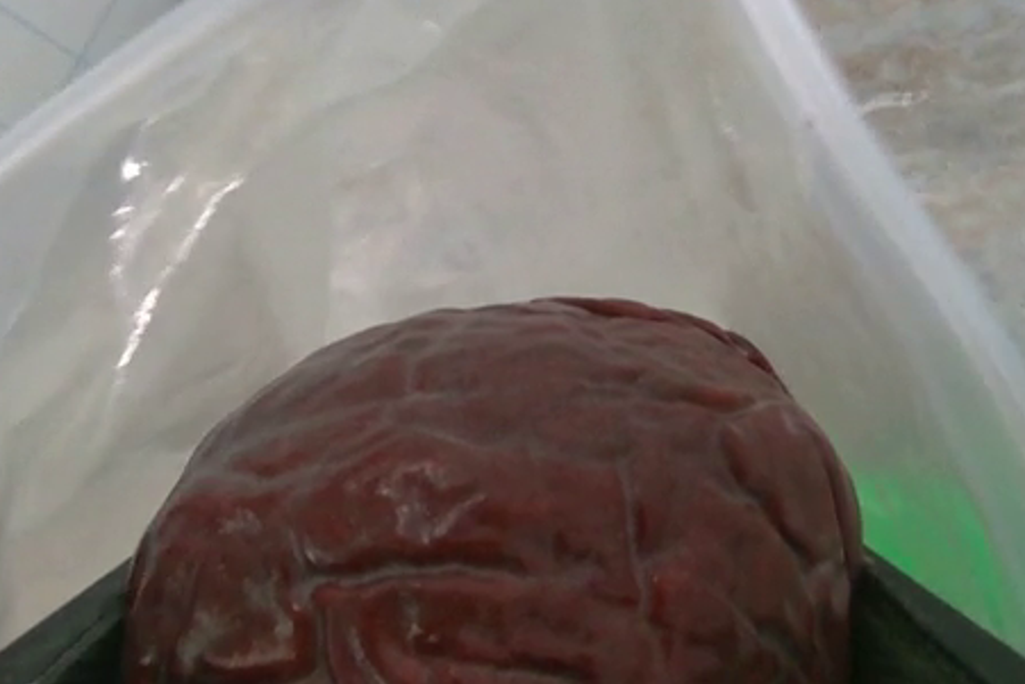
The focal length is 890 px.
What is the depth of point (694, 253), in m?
0.402
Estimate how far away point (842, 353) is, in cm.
36.4
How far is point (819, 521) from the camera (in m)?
0.080
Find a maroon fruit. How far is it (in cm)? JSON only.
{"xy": [487, 562], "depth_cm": 7.0}
